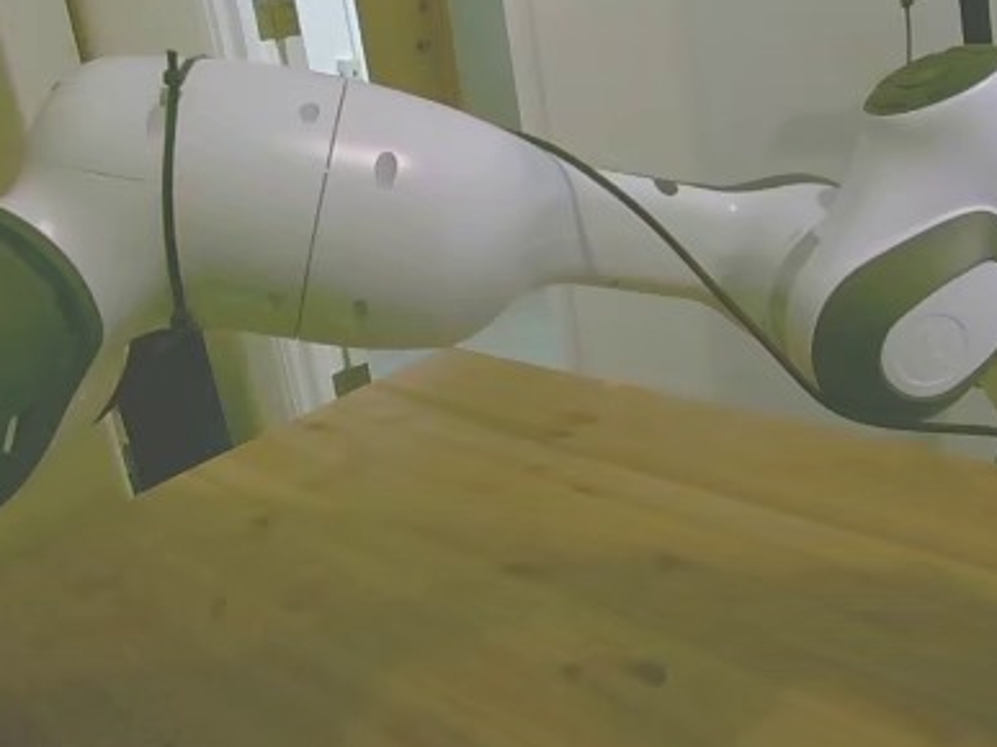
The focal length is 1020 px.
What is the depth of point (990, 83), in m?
0.437
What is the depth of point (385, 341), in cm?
39.6
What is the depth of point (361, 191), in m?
0.365
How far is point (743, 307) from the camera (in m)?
0.521
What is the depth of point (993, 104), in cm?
43.4
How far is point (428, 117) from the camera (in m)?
0.390
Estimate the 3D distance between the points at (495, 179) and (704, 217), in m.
0.172
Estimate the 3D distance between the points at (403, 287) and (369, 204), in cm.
3.4
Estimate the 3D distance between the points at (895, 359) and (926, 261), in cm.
4.4
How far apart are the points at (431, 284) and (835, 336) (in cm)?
17.5
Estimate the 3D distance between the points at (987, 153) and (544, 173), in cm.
19.3
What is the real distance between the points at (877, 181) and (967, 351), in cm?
8.3
